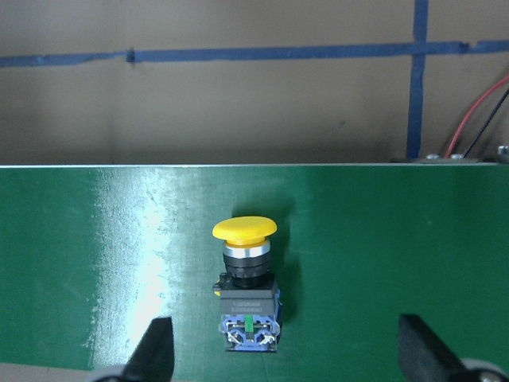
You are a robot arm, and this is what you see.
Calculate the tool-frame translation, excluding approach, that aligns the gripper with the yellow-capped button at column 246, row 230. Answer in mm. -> Move the gripper 17 mm left and 27 mm up.
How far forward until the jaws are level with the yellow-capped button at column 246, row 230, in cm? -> 6.4 cm ahead.
